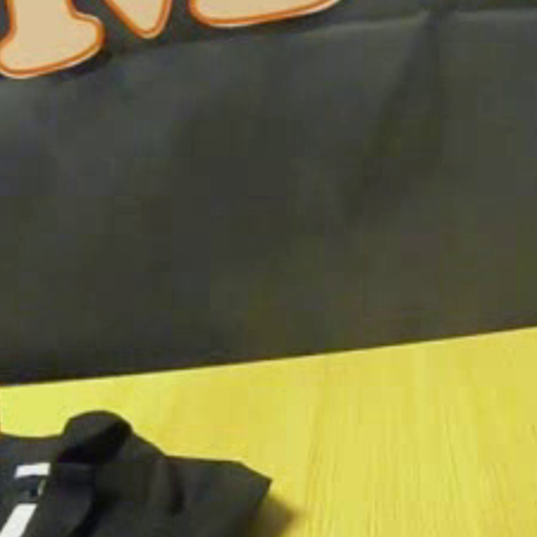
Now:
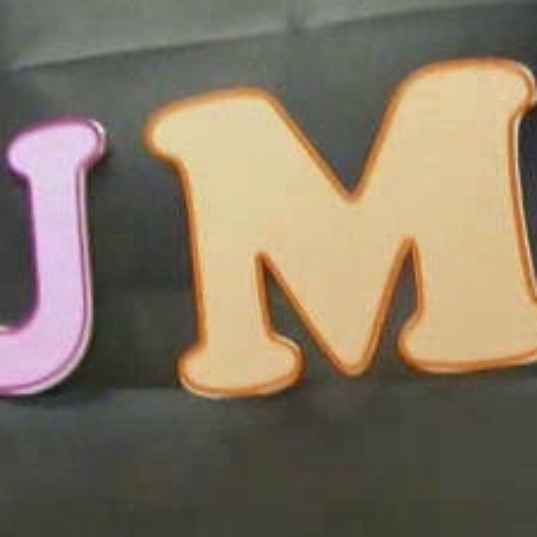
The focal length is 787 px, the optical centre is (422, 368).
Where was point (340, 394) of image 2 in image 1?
[142, 62]
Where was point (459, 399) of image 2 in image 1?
[251, 54]
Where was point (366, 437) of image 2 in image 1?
[169, 98]
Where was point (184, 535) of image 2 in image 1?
[18, 215]
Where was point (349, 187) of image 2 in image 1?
out of view
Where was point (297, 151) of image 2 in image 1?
out of view
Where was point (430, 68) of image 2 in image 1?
out of view
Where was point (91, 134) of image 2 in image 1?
out of view
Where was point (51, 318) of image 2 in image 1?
out of view
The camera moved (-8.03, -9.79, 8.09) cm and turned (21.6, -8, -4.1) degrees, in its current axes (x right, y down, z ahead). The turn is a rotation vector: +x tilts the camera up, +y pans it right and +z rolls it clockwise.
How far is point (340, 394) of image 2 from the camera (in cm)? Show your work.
In image 1: (142, 62)
Lens distortion: too large to triangulate
Estimated depth ≈ 69.5 cm
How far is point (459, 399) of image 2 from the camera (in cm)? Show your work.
In image 1: (251, 54)
Lens distortion: too large to triangulate
Estimated depth ≈ 68.5 cm
